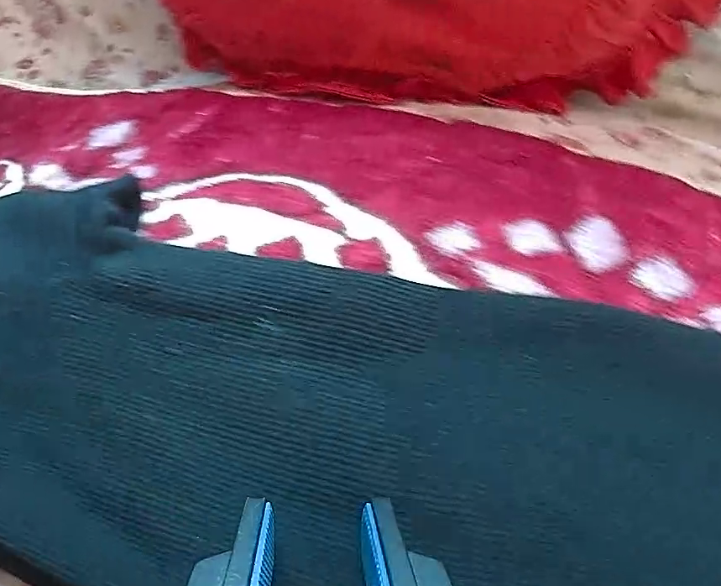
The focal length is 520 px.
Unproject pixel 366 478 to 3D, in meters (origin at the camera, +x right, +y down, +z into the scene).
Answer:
(0.002, 0.047, 0.124)

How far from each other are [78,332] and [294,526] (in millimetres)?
102

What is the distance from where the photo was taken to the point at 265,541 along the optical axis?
9.6cm

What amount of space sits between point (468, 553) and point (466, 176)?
0.163 metres

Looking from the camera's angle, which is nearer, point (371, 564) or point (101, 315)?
point (371, 564)

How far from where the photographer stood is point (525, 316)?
5.77 inches

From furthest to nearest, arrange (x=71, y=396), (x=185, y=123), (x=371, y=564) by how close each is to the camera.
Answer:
(x=185, y=123) > (x=71, y=396) > (x=371, y=564)

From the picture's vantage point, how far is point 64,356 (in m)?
0.154

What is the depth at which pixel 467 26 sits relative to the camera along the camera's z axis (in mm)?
297

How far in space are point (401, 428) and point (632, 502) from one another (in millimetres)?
64

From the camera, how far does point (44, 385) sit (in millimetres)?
149

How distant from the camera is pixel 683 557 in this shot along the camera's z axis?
9.9 centimetres

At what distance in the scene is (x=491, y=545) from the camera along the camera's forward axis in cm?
11.0

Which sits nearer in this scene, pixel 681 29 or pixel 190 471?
pixel 190 471

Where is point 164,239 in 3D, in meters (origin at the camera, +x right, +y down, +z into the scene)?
(-0.083, -0.025, 0.211)

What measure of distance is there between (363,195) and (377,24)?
0.163m

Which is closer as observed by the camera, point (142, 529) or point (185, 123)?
point (142, 529)

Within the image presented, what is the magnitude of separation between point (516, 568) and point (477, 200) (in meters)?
0.149

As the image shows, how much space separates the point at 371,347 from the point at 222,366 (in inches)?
1.74

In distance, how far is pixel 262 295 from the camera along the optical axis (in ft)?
0.529

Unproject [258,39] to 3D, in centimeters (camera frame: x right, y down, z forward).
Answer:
(-6.9, -18.9, 34.4)

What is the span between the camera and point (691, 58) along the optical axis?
311 millimetres

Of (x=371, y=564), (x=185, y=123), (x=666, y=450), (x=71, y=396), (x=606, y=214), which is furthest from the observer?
(x=185, y=123)
